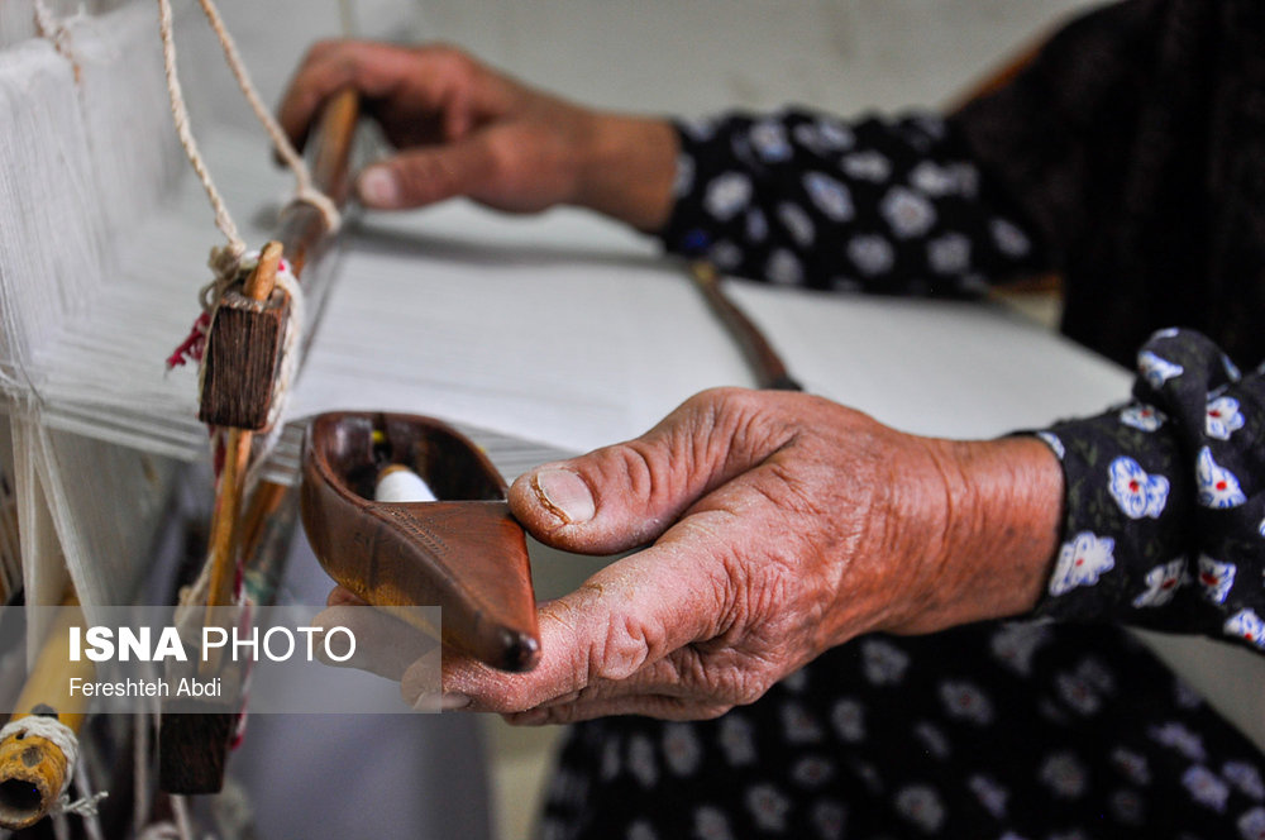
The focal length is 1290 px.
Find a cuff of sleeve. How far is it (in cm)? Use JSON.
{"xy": [1117, 518], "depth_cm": 44.8}
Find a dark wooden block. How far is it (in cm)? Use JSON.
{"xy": [243, 361], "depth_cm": 37.7}
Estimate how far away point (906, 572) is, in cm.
43.2
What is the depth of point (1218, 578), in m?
0.444
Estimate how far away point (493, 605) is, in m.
0.314
